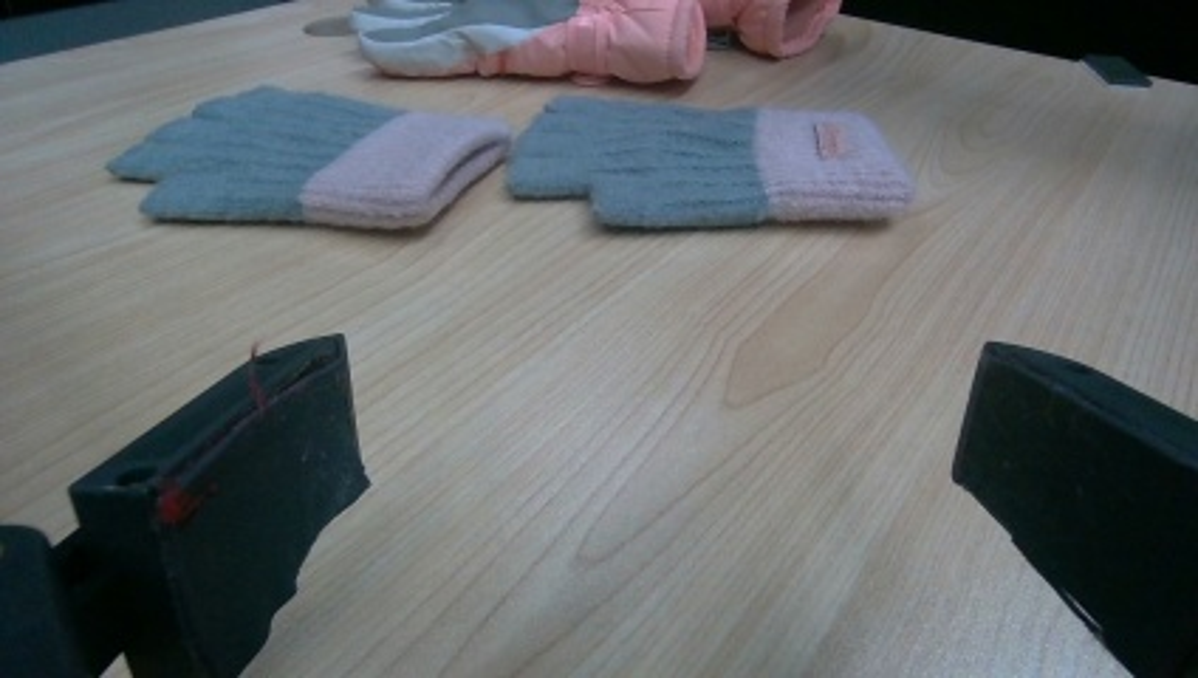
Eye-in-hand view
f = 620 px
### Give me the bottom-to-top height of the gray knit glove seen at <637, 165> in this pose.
16 millimeters

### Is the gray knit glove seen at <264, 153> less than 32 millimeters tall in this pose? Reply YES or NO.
YES

